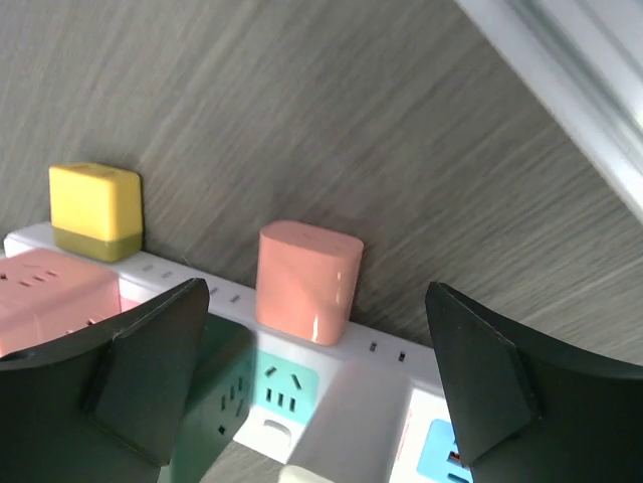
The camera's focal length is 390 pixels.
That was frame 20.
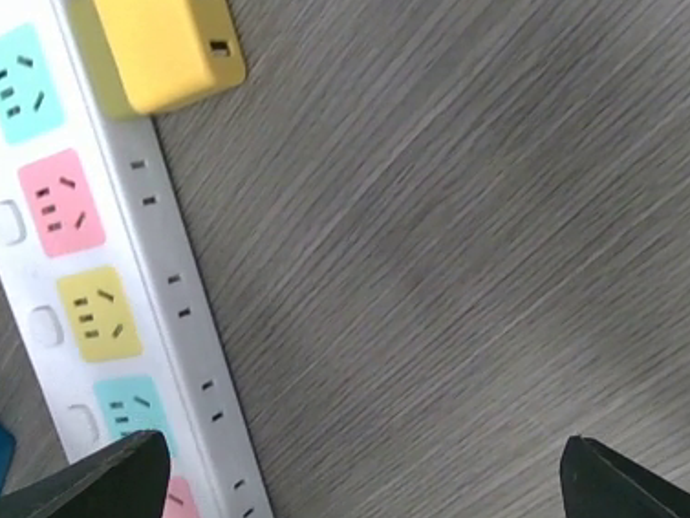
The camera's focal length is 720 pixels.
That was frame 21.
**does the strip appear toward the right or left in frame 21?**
Left.

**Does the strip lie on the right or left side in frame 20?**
Right.

